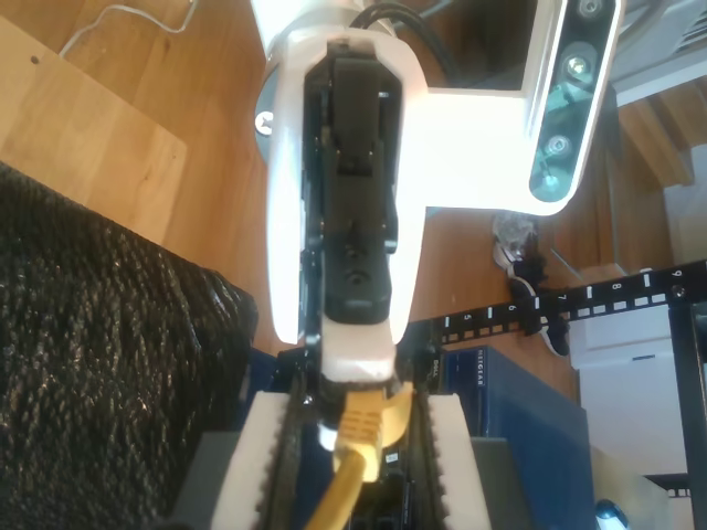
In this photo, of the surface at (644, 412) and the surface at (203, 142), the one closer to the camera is the surface at (203, 142).
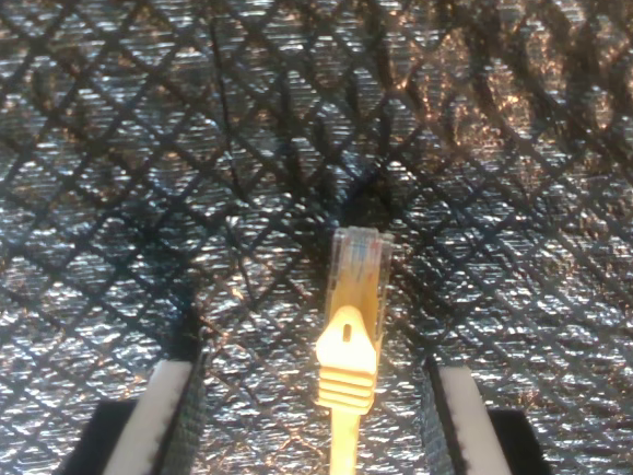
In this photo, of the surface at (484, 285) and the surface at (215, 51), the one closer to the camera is the surface at (215, 51).
